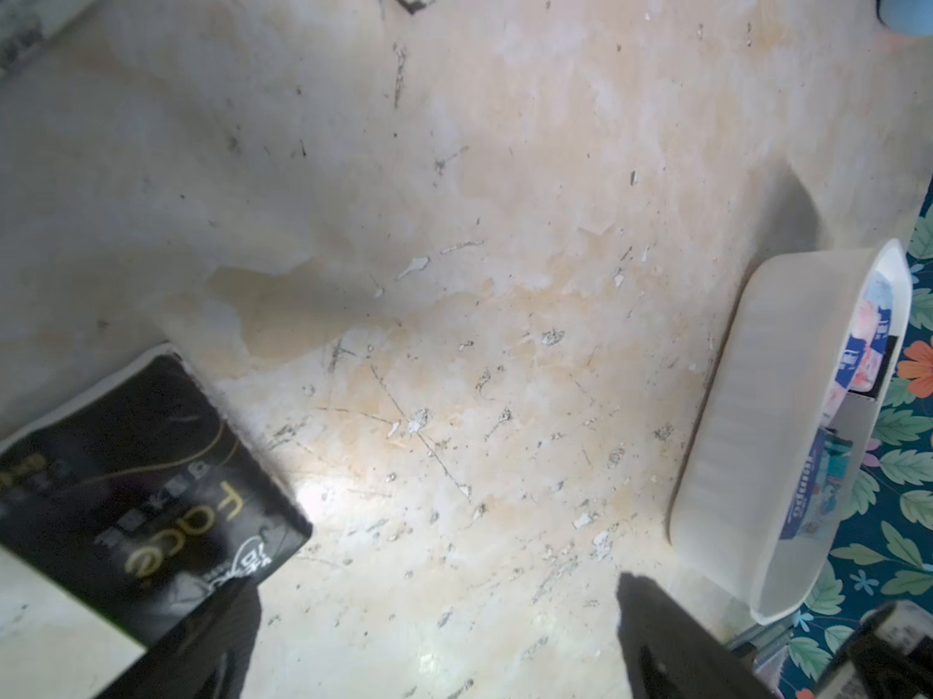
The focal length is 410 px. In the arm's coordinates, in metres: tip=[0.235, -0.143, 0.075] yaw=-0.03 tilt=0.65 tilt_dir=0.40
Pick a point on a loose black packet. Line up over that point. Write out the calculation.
Loose black packet: at (121, 480)
Where the gripper would land: (345, 483)
Offset right in the image: about -0.059 m
Offset up in the image: about 0.028 m
Image right, in the arm's axes = (cos(yaw), sin(yaw)) = (cos(-0.03), sin(-0.03)) = (1.000, -0.030)
Image up, in the arm's axes = (-sin(yaw), cos(yaw)) = (0.030, 1.000)
Move = offset right * image right + offset up * image up = -0.059 * (1.000, -0.030) + 0.028 * (0.030, 1.000) = (-0.058, 0.030) m
Target = tip + move = (0.235, -0.143) + (-0.058, 0.030) = (0.177, -0.113) m
Length of the move = sqrt((-0.058)^2 + 0.030^2) = 0.065 m
Lined up before moving (within 0.02 m)? 0.065 >= 0.02, so no
